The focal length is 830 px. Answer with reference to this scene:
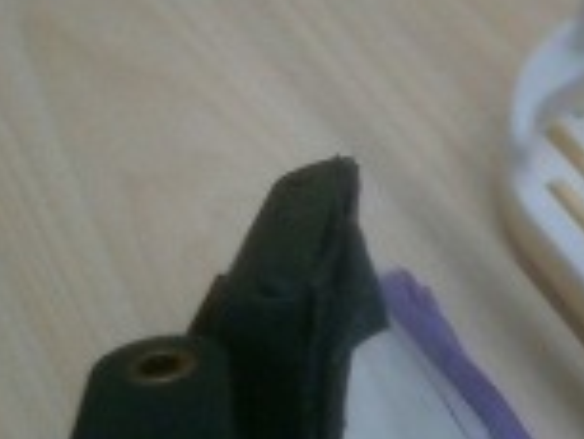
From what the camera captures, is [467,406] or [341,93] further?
[341,93]

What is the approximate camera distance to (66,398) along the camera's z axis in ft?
0.575

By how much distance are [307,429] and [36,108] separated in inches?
6.08

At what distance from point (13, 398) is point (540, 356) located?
10.6 centimetres

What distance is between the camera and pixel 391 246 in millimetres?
184

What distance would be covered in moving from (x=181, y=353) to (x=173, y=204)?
123 mm

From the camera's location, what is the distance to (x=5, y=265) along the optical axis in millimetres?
190

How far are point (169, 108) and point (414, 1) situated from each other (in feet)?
0.224

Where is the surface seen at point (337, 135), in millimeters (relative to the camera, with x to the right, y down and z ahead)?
(11, -20, 198)

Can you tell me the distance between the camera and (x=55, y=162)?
0.655 feet

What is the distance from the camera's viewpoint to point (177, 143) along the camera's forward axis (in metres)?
0.200

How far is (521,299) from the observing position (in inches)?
6.91

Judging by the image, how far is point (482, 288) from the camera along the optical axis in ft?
0.582

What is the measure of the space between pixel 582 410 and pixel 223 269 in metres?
0.081

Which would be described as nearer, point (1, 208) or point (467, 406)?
point (467, 406)

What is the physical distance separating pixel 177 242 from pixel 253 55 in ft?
0.172

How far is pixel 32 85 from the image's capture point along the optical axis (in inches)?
8.26

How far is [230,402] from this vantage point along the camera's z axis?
66mm

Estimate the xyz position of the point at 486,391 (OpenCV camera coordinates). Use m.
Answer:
(0.040, 0.035, 0.168)

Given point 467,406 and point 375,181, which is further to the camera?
point 375,181

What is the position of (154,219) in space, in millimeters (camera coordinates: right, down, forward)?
(-29, 0, 192)
